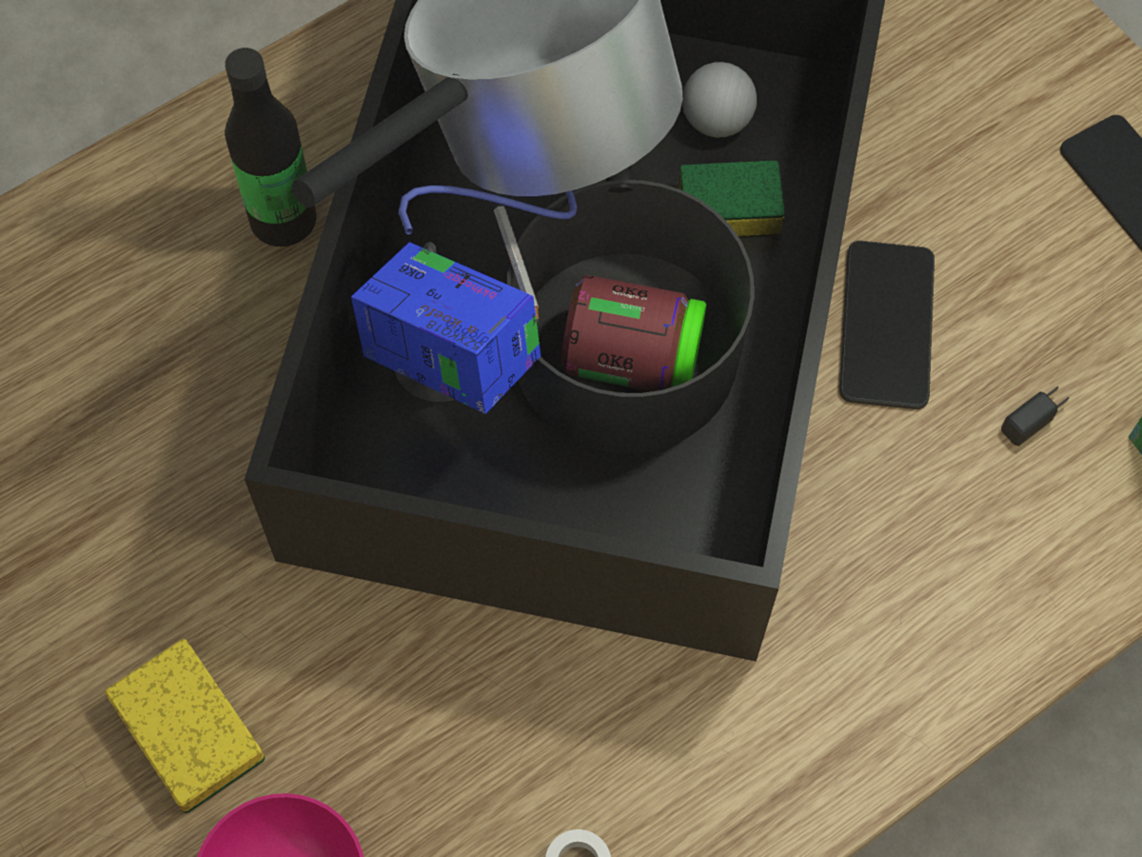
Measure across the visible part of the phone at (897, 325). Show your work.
Real span ≈ 7.6 cm
Edge pixels: (843, 322), (931, 327)
Span in pixels = √((931 − 843)² + (327 − 322)²) = 88 px
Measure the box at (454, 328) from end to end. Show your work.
Real span ≈ 14.3 cm
Edge pixels: (363, 285), (530, 365)
Span in pixels = √((530 − 363)² + (365 − 285)²) = 185 px
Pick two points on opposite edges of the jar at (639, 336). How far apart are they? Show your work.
Real span ≈ 10.9 cm
Edge pixels: (566, 323), (698, 348)
Span in pixels = √((698 − 566)² + (348 − 323)²) = 134 px
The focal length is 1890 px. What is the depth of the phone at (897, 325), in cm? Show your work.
Depth = focal length × real span / span in pixels = 1890 × 7.6 / 88 = 163.2 cm
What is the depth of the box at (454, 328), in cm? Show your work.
Depth = focal length × real span / span in pixels = 1890 × 14.3 / 185 = 146.1 cm
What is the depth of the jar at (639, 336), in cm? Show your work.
Depth = focal length × real span / span in pixels = 1890 × 10.9 / 134 = 153.7 cm
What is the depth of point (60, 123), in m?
2.47
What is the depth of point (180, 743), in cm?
145.7
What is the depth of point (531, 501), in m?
1.57
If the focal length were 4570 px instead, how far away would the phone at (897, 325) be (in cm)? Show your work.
Depth = focal length × real span / span in pixels = 4570 × 7.6 / 88 = 394.7 cm
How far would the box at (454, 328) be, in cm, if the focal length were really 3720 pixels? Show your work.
Depth = focal length × real span / span in pixels = 3720 × 14.3 / 185 = 287.5 cm
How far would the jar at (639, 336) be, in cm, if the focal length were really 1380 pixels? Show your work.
Depth = focal length × real span / span in pixels = 1380 × 10.9 / 134 = 112.3 cm
